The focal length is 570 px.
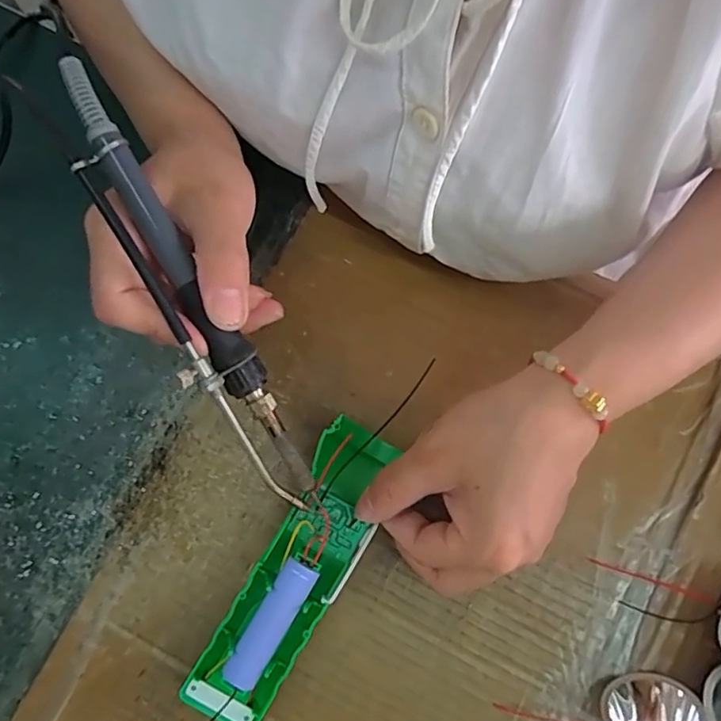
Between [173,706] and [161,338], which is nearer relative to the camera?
[161,338]

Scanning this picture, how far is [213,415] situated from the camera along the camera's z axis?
31.7 cm

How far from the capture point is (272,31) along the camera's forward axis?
0.748ft

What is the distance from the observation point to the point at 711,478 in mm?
299

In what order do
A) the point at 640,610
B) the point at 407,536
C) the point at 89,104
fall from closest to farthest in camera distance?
the point at 89,104 < the point at 407,536 < the point at 640,610

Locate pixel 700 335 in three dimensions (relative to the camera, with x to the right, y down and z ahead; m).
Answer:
(0.135, -0.009, 0.231)

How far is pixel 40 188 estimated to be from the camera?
0.35 metres

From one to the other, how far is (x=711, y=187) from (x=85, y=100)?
0.27m

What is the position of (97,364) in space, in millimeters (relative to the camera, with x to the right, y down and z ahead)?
(-154, 4, 327)

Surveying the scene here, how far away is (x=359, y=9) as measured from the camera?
0.21 metres

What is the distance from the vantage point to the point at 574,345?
0.767 feet

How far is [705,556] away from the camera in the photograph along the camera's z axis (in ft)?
0.95

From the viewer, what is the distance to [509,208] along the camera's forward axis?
0.25 m

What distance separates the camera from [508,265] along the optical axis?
291 millimetres

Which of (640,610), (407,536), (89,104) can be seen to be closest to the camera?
(89,104)

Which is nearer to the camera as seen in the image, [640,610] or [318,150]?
[318,150]

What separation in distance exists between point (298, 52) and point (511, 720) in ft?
1.07

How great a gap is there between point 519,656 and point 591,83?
263 mm

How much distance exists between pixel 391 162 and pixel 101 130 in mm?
119

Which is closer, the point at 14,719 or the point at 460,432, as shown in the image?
the point at 460,432

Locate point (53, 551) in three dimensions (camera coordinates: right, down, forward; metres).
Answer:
(-0.168, 0.105, 0.297)

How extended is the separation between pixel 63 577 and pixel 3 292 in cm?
17.0
